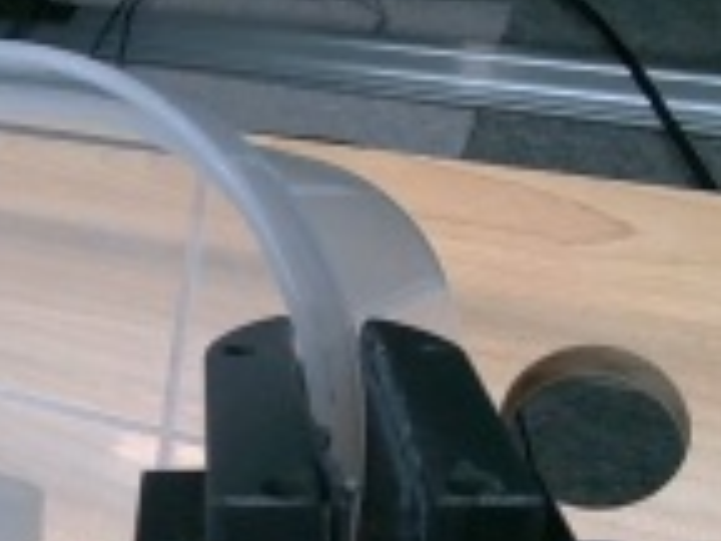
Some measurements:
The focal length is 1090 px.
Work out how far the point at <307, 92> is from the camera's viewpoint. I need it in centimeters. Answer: ~132.5 cm
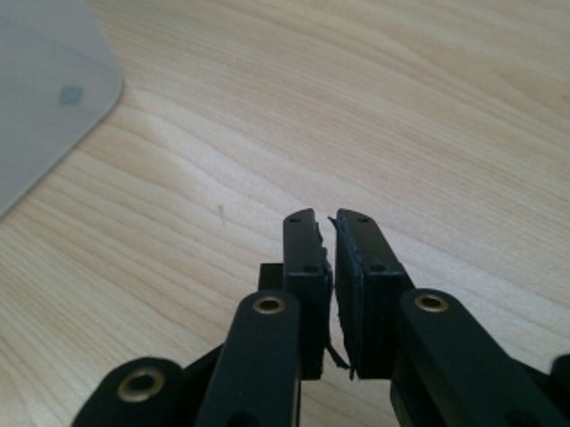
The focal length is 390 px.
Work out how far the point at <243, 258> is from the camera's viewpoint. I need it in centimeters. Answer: ~15.2 cm
